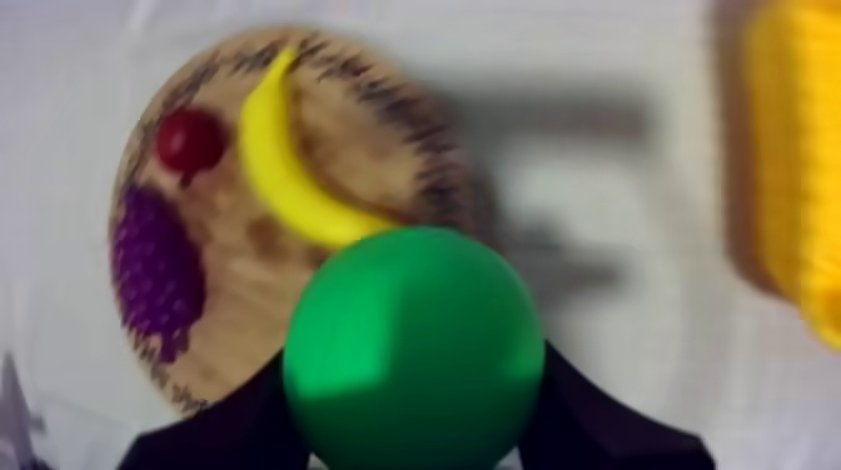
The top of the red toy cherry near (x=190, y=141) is 4.4 cm above the work surface.
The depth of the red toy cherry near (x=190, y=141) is 28.3 cm.
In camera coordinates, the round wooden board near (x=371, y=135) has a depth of 28.6 cm.
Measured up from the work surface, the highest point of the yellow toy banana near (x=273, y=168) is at 3.6 cm.
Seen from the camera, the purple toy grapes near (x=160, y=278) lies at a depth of 28.9 cm.
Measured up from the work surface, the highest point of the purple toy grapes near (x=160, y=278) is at 5.0 cm.
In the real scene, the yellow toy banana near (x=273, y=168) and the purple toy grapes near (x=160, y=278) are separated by 11.4 cm, point to point.
